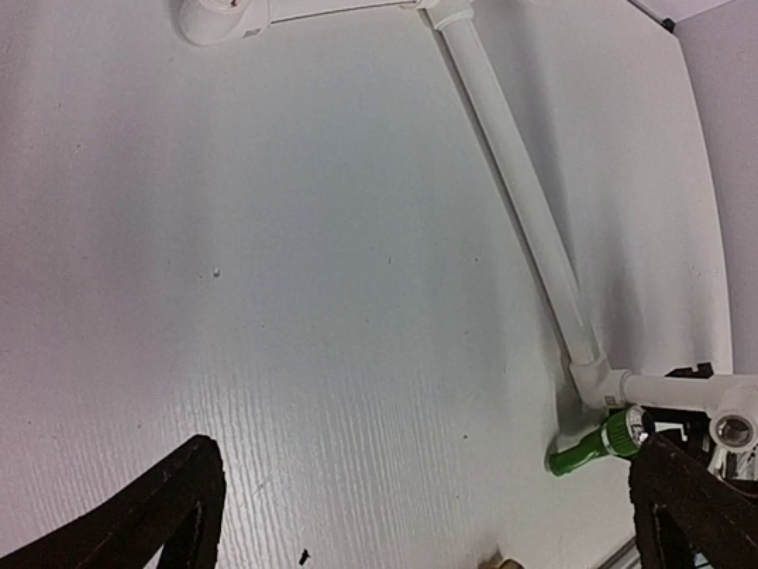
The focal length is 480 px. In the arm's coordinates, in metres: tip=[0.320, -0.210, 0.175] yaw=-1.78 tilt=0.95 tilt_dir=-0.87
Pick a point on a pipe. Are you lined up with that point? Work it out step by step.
Pipe: pixel (451, 16)
Going straight down, the gripper lands at: (216, 387)
Gap right in the picture ≈ 0.133 m
Gap up in the picture ≈ 0.264 m
Picture right, in the arm's axes = (cos(yaw), sin(yaw)) = (cos(-1.78), sin(-1.78)) = (-0.208, -0.978)
Picture up, in the arm's axes = (-sin(yaw), cos(yaw)) = (0.978, -0.208)
Move = gap right * picture right + gap up * picture up = 0.133 * (-0.208, -0.978) + 0.264 * (0.978, -0.208) = (0.231, -0.185) m
New position = tip + move = (0.320, -0.210) + (0.231, -0.185) = (0.551, -0.395) m
Length of the move = sqrt(0.231^2 + (-0.185)^2) = 0.296 m
Lined up (within 0.02 m)? 0.296 >= 0.02, so no
